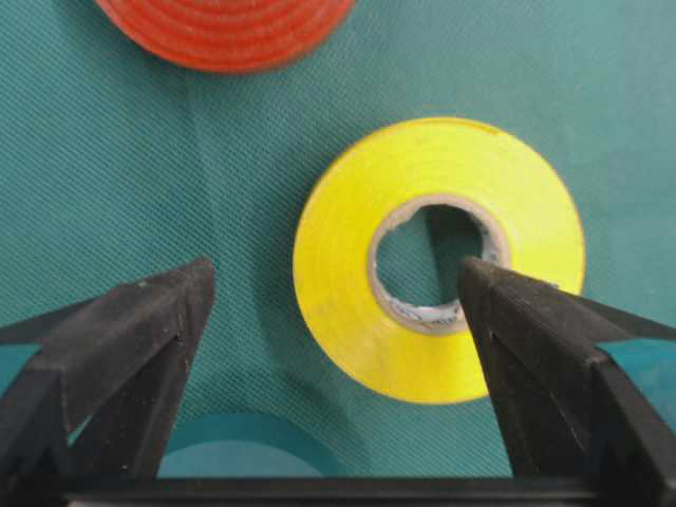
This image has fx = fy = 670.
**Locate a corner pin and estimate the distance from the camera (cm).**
I can't answer that: there isn't a corner pin in the photo.

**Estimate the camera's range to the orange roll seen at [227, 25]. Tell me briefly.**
I'd estimate 16.8 centimetres.

